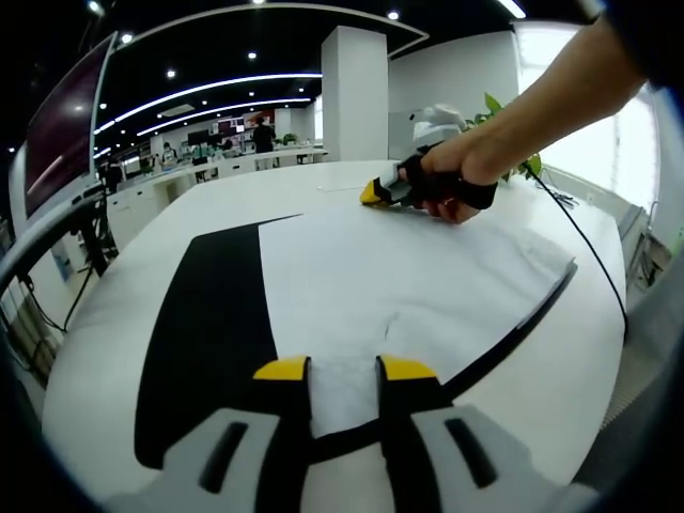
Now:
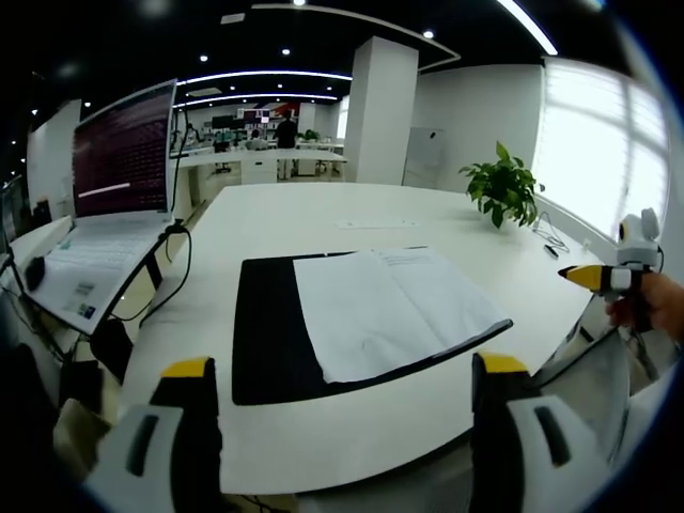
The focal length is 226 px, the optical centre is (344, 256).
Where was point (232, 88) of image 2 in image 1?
[204, 102]
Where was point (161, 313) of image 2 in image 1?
[85, 316]
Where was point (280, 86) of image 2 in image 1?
[252, 94]
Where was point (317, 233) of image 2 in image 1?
[295, 198]
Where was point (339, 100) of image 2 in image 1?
[312, 101]
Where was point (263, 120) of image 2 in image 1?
[238, 129]
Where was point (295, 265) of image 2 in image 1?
[260, 231]
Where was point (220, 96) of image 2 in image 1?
[193, 113]
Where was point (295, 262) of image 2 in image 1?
[261, 227]
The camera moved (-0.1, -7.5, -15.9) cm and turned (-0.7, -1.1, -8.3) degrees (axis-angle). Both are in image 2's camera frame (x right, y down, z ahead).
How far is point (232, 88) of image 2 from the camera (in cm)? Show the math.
Match in image 1: (204, 102)
Lens distortion: too large to triangulate
Estimated depth ≈ 452.4 cm
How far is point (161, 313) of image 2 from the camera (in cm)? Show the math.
Match in image 1: (85, 316)
Lens distortion: too large to triangulate
Estimated depth ≈ 28.6 cm
